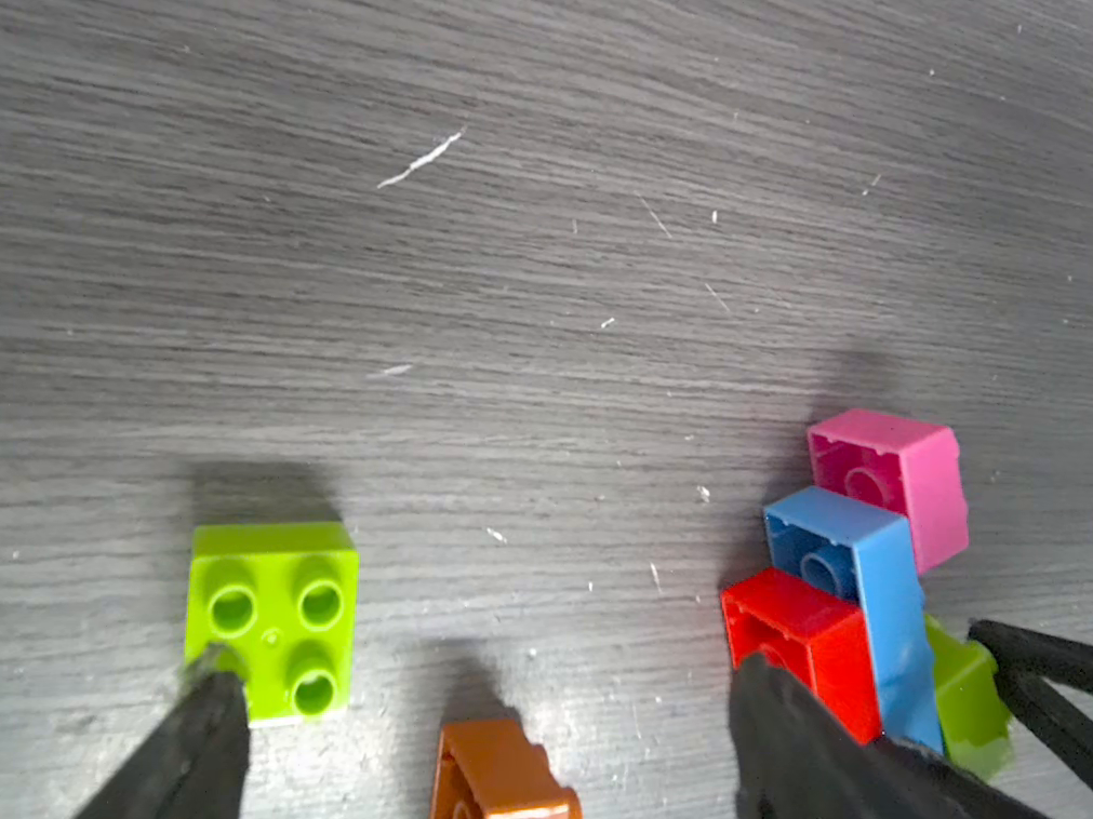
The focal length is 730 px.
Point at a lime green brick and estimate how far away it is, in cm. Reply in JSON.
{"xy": [271, 578], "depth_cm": 13.5}
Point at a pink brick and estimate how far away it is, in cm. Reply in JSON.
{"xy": [884, 460], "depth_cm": 18.5}
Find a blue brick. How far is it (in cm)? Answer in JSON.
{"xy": [841, 541], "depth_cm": 17.5}
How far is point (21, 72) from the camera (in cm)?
13.9
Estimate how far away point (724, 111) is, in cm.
19.9
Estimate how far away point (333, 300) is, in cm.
16.1
